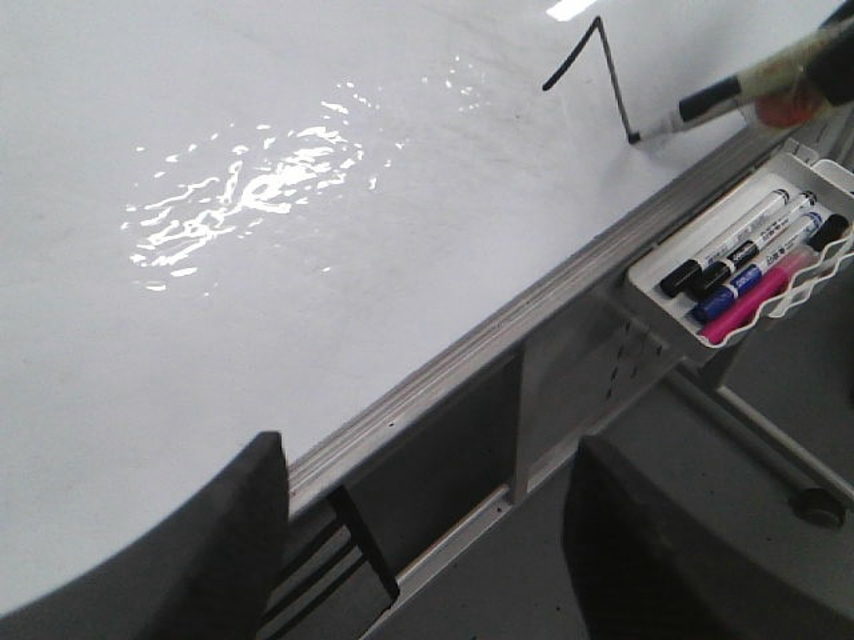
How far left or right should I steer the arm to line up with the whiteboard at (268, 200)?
left: 6 cm
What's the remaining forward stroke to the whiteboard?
approx. 16 cm
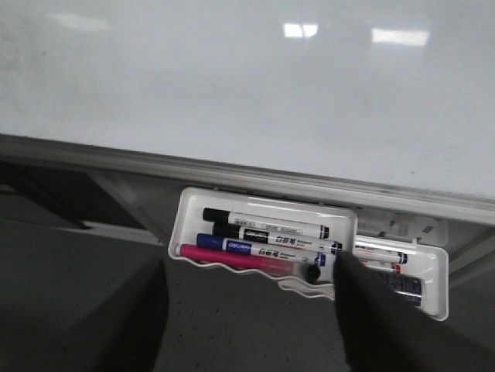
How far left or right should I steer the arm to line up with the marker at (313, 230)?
right: 7 cm
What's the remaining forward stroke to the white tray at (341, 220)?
approx. 27 cm
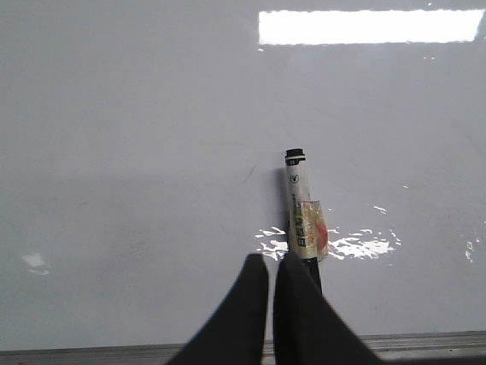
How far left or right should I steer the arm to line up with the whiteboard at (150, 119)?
left: 9 cm
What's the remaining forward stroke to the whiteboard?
approx. 22 cm
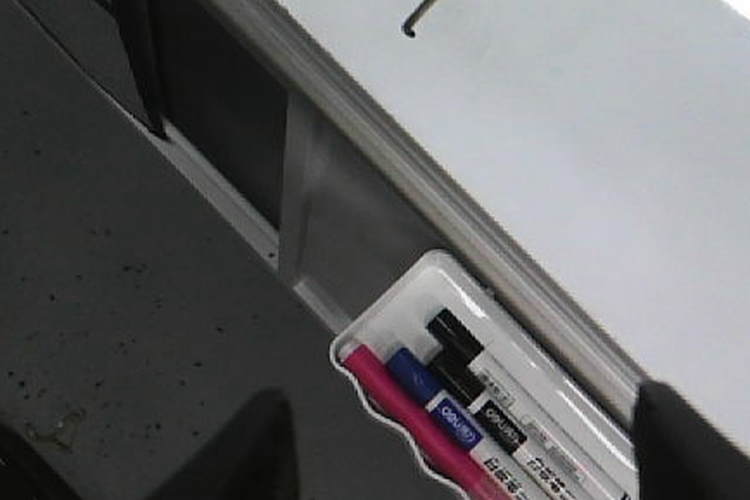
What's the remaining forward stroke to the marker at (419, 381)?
approx. 28 cm
